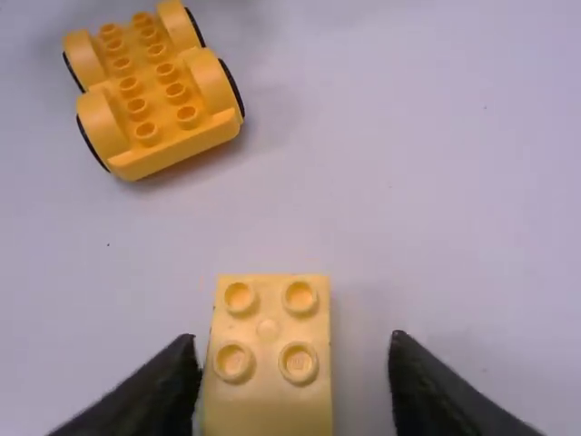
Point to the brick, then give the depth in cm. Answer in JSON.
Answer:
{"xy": [267, 351], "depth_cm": 8.6}

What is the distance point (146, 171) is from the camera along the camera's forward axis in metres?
0.136

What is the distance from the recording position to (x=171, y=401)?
0.076 metres

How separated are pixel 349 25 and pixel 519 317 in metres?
0.166

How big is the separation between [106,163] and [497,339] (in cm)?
14.4

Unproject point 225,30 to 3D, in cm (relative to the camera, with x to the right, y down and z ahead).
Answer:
(-3.8, -11.1, 20.4)

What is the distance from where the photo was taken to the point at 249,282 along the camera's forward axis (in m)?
0.096

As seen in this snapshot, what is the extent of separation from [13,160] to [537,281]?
0.222m

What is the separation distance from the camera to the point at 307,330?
0.089 metres

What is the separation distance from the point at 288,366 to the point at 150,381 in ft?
0.105

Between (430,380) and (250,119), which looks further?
(250,119)

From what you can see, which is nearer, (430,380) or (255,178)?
(430,380)

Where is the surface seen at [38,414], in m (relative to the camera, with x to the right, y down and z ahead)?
(-0.077, 0.058, 0.107)

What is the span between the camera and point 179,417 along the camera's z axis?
0.267ft

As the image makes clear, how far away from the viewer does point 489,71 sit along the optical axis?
16.3 cm

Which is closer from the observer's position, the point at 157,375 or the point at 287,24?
the point at 157,375

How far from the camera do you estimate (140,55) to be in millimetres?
159

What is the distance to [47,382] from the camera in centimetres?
11.1
